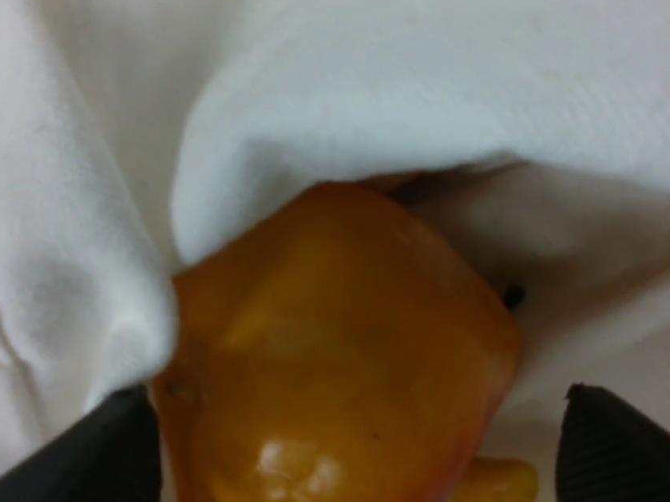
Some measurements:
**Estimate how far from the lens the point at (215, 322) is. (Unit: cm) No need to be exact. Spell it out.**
eleven centimetres

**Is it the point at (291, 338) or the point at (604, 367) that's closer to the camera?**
the point at (291, 338)

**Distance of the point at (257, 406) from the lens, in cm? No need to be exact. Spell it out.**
eleven centimetres

